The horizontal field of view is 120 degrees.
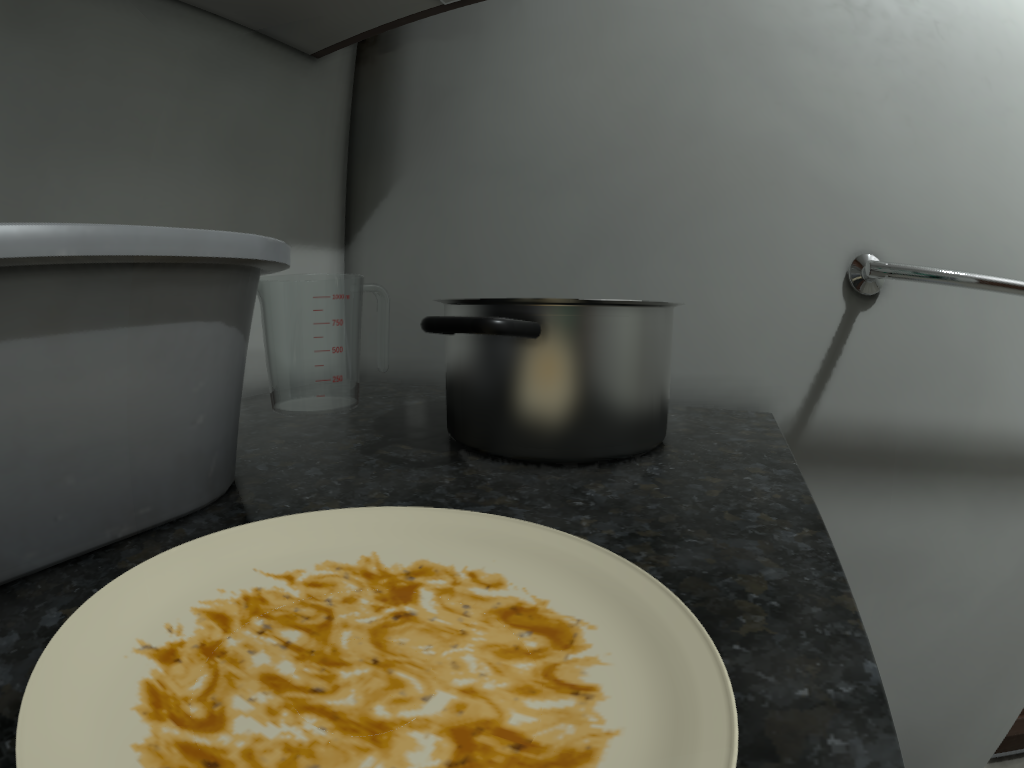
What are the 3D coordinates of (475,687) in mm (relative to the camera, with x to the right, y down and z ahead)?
(-10, 85, 120)

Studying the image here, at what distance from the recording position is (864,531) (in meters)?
0.48

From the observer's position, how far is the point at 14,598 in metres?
0.12

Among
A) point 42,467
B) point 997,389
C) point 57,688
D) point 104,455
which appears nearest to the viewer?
point 57,688

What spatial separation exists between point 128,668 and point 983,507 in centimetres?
78.5

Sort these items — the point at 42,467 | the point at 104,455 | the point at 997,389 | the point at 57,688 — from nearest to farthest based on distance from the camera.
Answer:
the point at 57,688, the point at 42,467, the point at 104,455, the point at 997,389

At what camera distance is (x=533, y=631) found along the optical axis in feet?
0.48

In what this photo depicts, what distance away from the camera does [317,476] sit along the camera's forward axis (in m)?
0.30

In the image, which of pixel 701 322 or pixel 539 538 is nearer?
pixel 539 538

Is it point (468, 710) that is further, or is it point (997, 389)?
point (997, 389)

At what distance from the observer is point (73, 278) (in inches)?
5.70

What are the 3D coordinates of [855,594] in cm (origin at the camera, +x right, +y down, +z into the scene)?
(45.1, 27.7, 49.3)

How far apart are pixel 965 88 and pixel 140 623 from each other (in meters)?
0.85

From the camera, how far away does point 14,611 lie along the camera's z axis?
10.9 centimetres

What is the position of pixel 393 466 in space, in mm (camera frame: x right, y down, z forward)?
(-83, 57, 332)

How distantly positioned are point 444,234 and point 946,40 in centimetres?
76.0

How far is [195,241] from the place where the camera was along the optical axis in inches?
7.31

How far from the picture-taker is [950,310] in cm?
40.8

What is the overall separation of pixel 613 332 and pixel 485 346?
0.290ft

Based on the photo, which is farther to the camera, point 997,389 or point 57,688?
point 997,389

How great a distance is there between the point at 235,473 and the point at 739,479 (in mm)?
344

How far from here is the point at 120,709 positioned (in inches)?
3.19

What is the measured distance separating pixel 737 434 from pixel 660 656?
1.102 ft
